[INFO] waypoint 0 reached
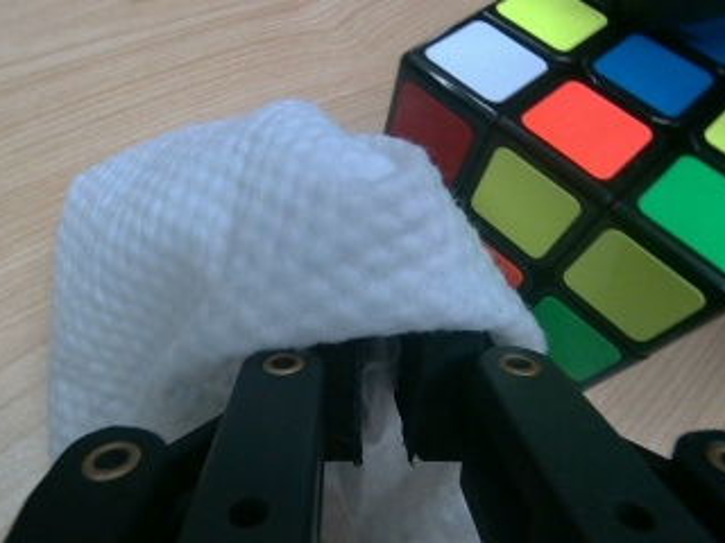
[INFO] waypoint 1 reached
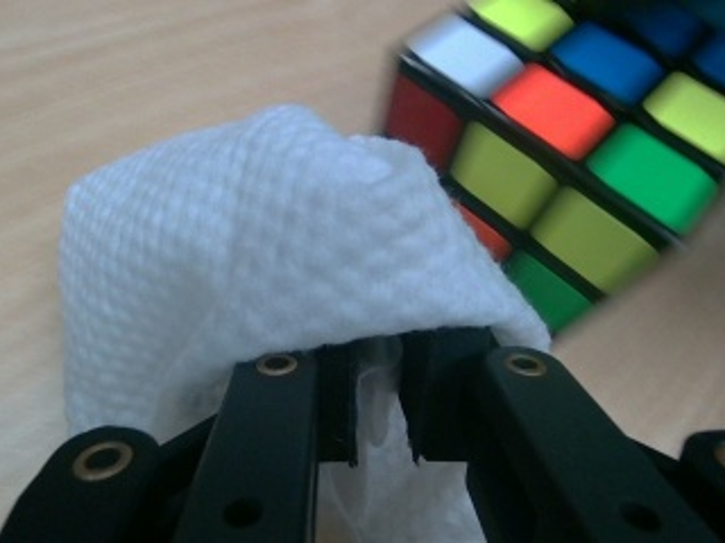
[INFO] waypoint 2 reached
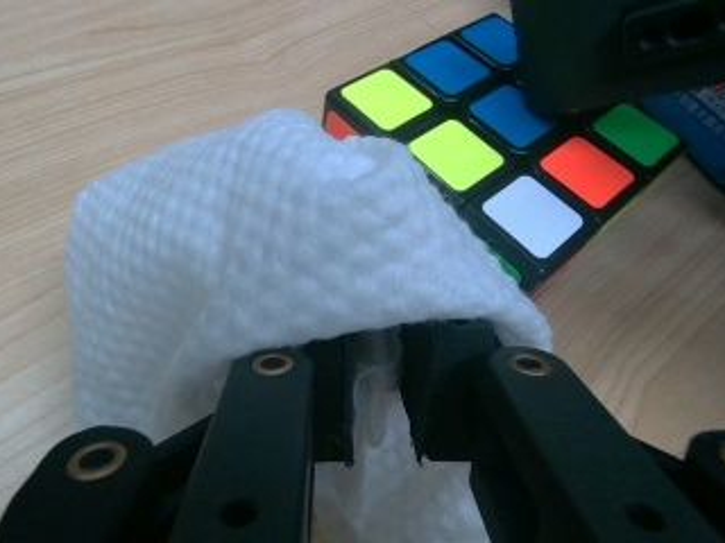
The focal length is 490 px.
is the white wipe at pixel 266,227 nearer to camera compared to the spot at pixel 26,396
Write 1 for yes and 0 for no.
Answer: 1
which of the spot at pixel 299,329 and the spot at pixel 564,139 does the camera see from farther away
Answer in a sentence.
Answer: Between the spot at pixel 299,329 and the spot at pixel 564,139, the one lying at greater depth is the spot at pixel 564,139.
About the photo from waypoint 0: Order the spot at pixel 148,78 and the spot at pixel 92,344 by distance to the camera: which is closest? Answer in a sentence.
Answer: In the comparison between the spot at pixel 148,78 and the spot at pixel 92,344, the closer to the camera is the spot at pixel 92,344.
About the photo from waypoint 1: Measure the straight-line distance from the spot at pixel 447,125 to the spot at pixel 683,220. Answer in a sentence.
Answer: The direct distance between the spot at pixel 447,125 and the spot at pixel 683,220 works out to 0.048 m.
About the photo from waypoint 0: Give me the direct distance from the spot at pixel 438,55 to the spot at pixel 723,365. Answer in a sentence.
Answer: The 3D distance between the spot at pixel 438,55 and the spot at pixel 723,365 comes to 0.102 m.
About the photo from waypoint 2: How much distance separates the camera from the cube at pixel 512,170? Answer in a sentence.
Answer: Seen from the camera, the cube at pixel 512,170 lies at a depth of 0.100 m.
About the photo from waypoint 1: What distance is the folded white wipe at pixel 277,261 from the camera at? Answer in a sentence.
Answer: Along the camera's viewing axis, the folded white wipe at pixel 277,261 is 0.069 m out.
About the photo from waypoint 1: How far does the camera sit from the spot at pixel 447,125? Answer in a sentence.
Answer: The distance between the camera and the spot at pixel 447,125 comes out to 0.107 m.
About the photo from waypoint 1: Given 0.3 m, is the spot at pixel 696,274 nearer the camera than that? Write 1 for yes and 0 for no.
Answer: 1
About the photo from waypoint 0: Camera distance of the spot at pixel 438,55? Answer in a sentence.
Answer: Measured from the camera, the spot at pixel 438,55 is 0.076 m away.
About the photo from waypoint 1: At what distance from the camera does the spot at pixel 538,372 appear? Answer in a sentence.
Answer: The depth of the spot at pixel 538,372 is 0.068 m.
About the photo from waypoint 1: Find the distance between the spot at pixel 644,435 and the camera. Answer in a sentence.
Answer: The camera depth at the spot at pixel 644,435 is 0.118 m.
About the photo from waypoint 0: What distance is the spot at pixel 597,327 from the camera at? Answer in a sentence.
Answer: The camera sees the spot at pixel 597,327 at a depth of 0.083 m.
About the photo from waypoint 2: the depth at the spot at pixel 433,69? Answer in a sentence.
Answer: The camera is separated from the spot at pixel 433,69 by 0.111 m.
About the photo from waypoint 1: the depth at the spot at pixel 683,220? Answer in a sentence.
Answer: The spot at pixel 683,220 is at a depth of 0.091 m.
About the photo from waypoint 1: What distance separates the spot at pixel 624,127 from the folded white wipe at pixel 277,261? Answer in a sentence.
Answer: As the crow flies, the spot at pixel 624,127 to the folded white wipe at pixel 277,261 is 0.075 m.
